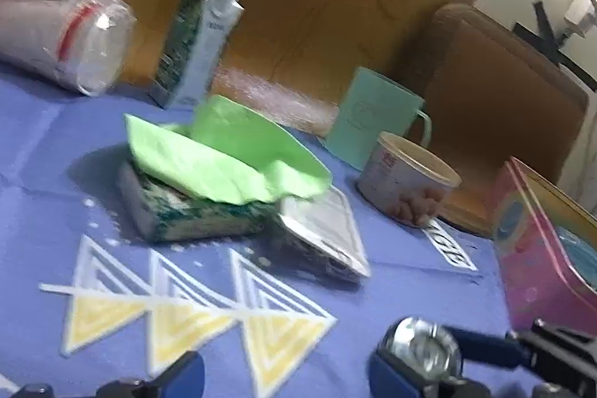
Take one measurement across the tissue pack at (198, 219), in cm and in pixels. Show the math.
True size ≈ 7.9 cm
Opposite edges: (122, 196), (251, 235)
Size in pixels = √((251 − 122)² + (235 − 196)²) = 135 px
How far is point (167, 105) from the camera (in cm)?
37.0
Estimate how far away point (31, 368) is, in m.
0.136
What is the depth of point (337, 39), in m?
0.462
